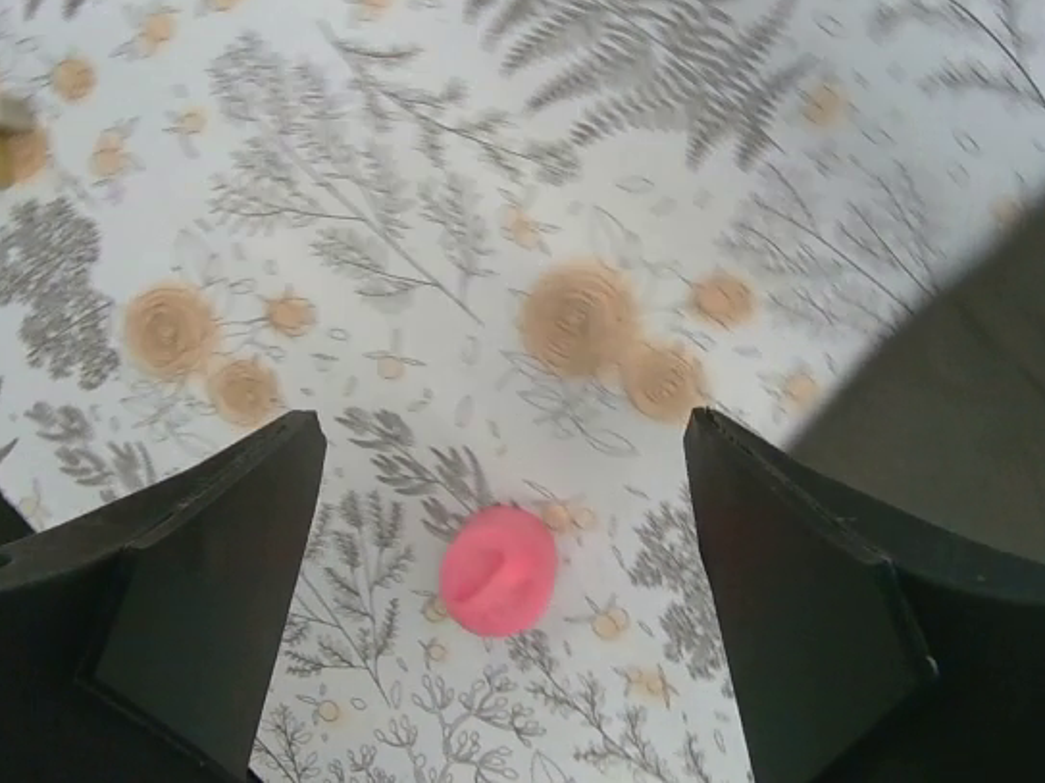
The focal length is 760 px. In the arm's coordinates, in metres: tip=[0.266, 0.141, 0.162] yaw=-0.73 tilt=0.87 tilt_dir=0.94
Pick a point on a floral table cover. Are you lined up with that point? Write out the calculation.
Floral table cover: at (489, 162)
Spot straight below the gripper: (555, 374)
Gap right in the picture ≈ -0.026 m
Gap up in the picture ≈ 0.083 m
Picture right, in the arm's axes = (cos(yaw), sin(yaw)) = (cos(-0.73), sin(-0.73)) = (0.745, -0.667)
Picture up, in the arm's axes = (-sin(yaw), cos(yaw)) = (0.667, 0.745)
Move = gap right × picture right + gap up × picture up = -0.026 × (0.745, -0.667) + 0.083 × (0.667, 0.745) = (0.036, 0.079) m
New position = tip + move = (0.266, 0.141) + (0.036, 0.079) = (0.302, 0.220) m
Length of the move = √(0.036² + 0.079²) = 0.087 m
Lined up (within 0.02 m)? 0.087 ≥ 0.02, so no
